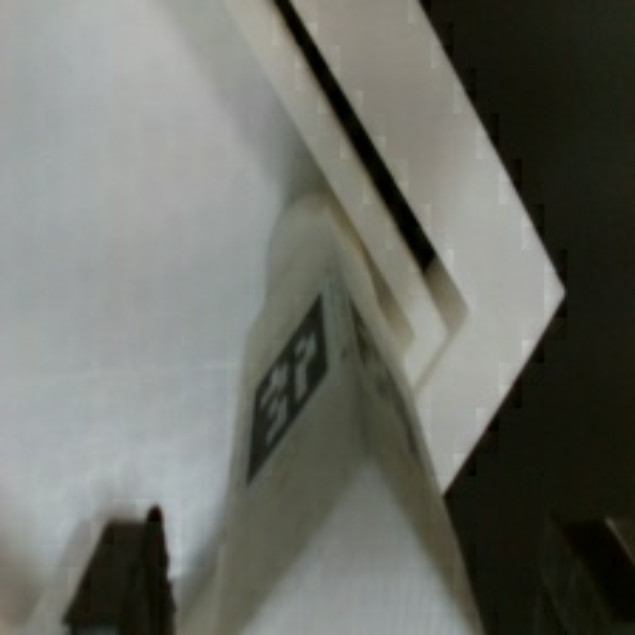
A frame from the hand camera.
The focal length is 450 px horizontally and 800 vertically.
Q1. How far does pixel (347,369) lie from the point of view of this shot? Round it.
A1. 0.07 metres

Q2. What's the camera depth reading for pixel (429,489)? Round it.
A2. 0.08 metres

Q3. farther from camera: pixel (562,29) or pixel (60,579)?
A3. pixel (60,579)

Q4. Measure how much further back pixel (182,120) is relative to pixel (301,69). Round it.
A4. 0.03 metres

